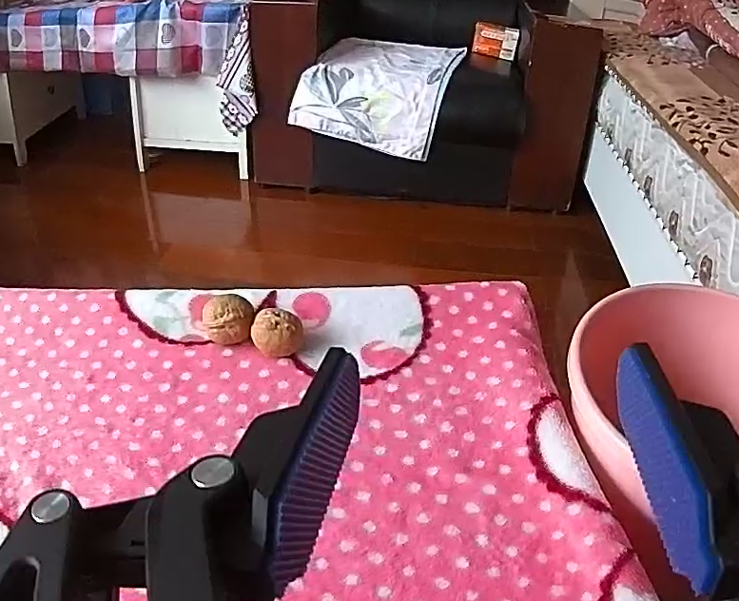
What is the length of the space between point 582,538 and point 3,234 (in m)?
1.722

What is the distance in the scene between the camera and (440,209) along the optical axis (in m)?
1.622

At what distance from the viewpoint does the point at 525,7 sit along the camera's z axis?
4.945 ft

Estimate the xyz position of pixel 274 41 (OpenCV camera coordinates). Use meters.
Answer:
(-0.271, -0.657, 1.414)

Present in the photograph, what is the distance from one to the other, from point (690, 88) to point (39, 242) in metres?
1.698

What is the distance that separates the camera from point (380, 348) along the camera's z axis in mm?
430

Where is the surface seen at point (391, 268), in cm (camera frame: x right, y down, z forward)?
(5.3, -7.6, 141.6)

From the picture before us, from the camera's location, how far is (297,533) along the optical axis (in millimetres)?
88

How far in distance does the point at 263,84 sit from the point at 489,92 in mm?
606

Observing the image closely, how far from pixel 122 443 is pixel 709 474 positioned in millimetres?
352

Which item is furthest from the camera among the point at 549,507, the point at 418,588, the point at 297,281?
the point at 297,281

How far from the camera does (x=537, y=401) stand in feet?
1.233

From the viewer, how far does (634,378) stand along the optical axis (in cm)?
10.9

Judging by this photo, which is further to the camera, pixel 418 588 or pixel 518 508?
pixel 518 508

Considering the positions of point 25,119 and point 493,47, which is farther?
point 25,119

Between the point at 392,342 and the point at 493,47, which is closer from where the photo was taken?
the point at 392,342

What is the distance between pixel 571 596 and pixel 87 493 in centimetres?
27.9

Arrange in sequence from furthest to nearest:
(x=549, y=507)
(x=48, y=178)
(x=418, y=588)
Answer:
(x=48, y=178) → (x=549, y=507) → (x=418, y=588)

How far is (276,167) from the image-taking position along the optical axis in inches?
64.65

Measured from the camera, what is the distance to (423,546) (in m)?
0.304

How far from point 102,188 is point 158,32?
0.527 metres

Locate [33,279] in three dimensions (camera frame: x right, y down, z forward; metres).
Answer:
(-0.878, -0.020, 1.344)

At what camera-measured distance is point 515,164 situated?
1516 mm
